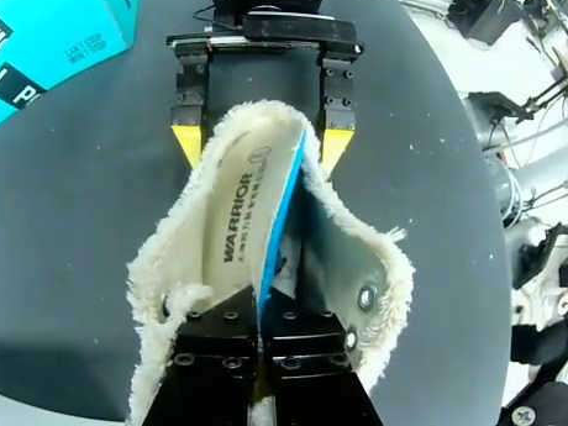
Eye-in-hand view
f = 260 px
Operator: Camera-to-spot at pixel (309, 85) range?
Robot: about 210 millimetres
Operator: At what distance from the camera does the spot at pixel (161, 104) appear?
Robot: about 196 millimetres
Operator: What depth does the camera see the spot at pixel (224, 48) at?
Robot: about 153 millimetres
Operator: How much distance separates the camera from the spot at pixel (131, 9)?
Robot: about 191 millimetres
